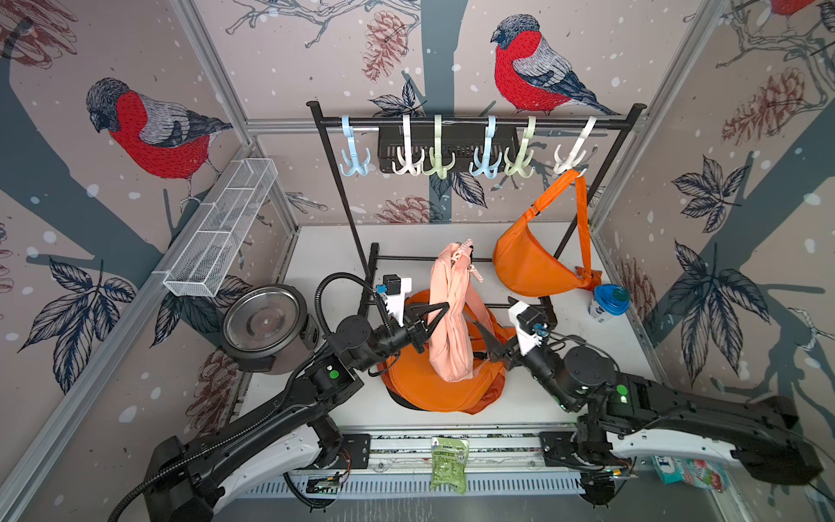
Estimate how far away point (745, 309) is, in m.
0.644
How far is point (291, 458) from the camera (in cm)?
57.7
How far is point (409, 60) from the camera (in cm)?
84.8
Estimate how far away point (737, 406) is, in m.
0.468
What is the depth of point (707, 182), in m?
0.725
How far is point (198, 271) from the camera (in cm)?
70.8
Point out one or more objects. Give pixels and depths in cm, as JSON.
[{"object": "green snack packet", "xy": [449, 455], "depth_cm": 73.1}, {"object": "aluminium base rail", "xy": [503, 461], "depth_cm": 73.5}, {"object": "white wire mesh basket", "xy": [228, 216], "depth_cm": 82.6}]
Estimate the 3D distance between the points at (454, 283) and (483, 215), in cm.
67.3
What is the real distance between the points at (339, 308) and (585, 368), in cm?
75.0
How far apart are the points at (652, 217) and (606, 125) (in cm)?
46.2
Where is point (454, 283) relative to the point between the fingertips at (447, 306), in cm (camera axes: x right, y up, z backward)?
1.4, 4.7, 0.2
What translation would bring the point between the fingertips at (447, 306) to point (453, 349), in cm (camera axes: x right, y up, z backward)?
1.0, -8.1, 1.2
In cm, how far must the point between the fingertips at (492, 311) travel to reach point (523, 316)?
13.2
